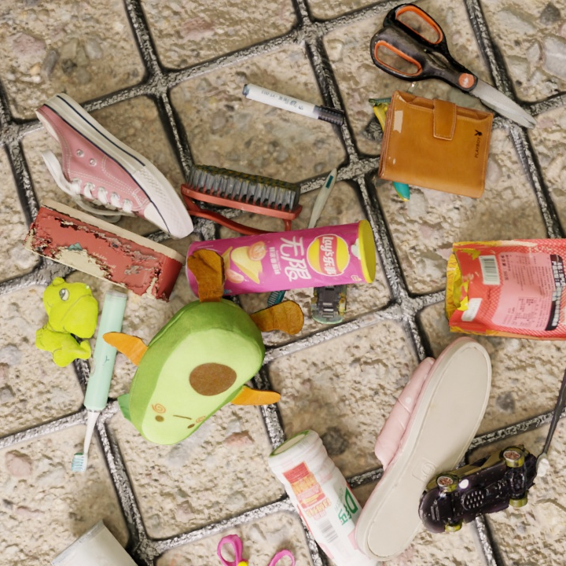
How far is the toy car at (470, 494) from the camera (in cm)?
83.0
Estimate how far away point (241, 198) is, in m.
0.832
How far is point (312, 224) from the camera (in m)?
0.873
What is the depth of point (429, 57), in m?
0.869
